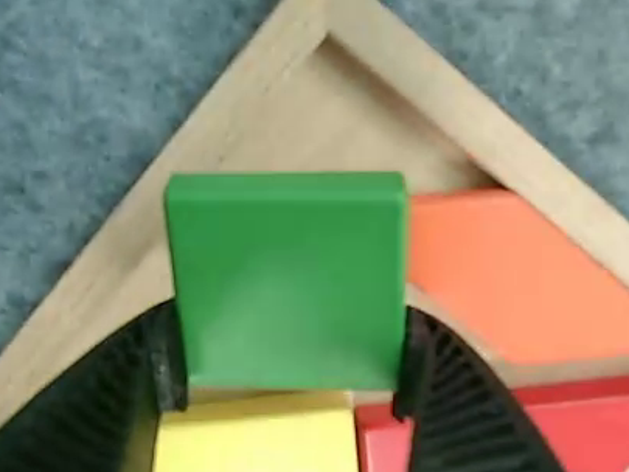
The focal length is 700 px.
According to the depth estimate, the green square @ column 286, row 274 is 0.106 m from the camera.
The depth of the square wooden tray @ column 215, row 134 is 0.123 m.
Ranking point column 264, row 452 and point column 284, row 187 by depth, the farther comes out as point column 264, row 452.
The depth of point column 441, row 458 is 0.091 m.
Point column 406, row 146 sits 0.135 m from the camera.
